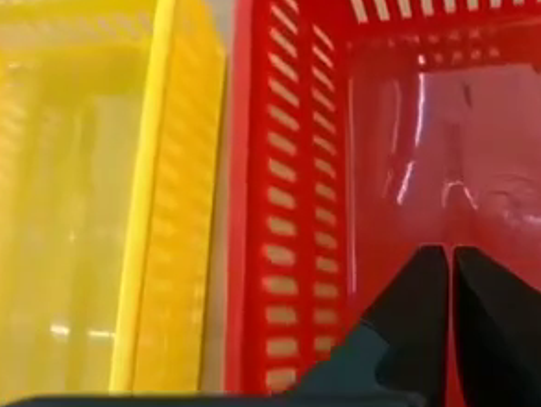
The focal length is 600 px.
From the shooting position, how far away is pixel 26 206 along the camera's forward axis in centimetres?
23.0

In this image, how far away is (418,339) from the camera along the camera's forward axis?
6.8cm

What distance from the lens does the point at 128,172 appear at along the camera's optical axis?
0.22 meters

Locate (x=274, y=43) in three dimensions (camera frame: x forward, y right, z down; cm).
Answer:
(15.2, 0.1, -4.0)

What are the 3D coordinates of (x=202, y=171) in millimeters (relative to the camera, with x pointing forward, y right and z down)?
(190, -20, -10)

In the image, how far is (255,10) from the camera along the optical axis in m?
0.15

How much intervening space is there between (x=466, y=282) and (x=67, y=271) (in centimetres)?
16.5

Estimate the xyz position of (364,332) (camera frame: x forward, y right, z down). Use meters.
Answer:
(0.072, 0.011, 0.015)

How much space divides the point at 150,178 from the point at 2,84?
12.0 cm

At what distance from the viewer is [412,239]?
173mm

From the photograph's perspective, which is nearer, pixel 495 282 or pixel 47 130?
pixel 495 282

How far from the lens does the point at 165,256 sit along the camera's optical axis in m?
0.17

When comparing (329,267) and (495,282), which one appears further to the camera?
(329,267)

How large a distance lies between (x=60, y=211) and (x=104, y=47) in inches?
2.36

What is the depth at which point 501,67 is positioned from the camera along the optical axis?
17.6cm

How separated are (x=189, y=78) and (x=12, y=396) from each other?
0.12m

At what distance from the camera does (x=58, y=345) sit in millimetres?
214

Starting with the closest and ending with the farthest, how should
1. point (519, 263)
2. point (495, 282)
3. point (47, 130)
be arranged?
1. point (495, 282)
2. point (519, 263)
3. point (47, 130)

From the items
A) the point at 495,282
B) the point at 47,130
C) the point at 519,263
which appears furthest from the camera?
the point at 47,130

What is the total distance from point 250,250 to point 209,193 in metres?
0.07

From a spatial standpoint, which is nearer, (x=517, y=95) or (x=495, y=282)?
(x=495, y=282)

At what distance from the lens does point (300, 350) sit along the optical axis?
14.4cm
